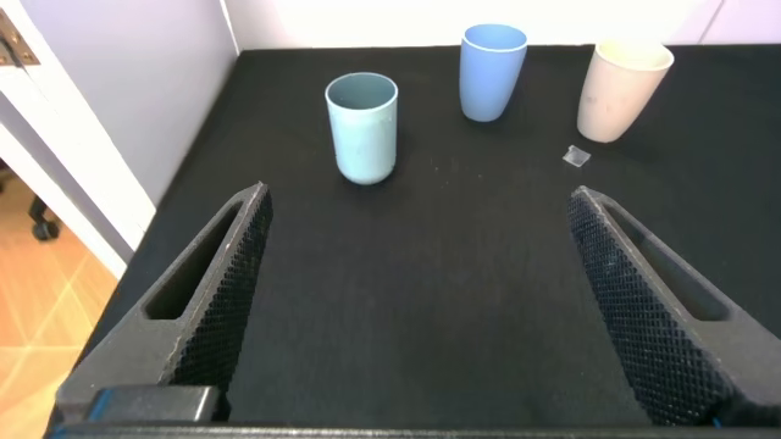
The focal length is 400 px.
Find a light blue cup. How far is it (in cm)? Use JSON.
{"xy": [483, 56], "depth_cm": 44.2}
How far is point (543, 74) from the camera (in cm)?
58.8
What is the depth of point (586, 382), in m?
0.289
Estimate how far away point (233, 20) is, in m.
0.663
